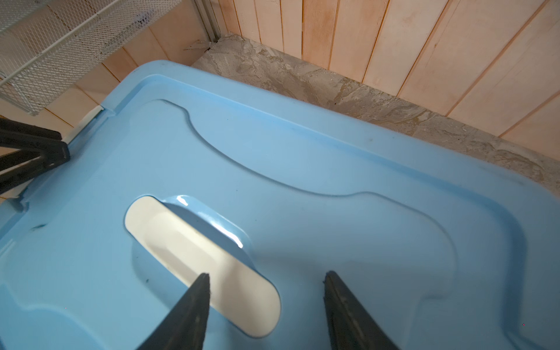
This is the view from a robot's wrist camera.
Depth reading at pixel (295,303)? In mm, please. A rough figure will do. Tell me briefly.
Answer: Somewhere near 95mm.
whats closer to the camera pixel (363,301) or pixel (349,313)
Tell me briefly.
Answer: That would be pixel (349,313).
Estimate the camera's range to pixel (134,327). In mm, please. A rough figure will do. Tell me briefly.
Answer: I'd estimate 103mm.
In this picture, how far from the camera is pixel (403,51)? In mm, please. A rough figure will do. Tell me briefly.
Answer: It's roughly 291mm from the lens.
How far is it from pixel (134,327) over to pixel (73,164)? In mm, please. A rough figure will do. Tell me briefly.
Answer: ~138mm
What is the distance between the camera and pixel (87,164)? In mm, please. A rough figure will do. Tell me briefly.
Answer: That's 160mm.
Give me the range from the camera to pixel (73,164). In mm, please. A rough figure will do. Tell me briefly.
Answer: Pixel (73,164) sits about 164mm away.
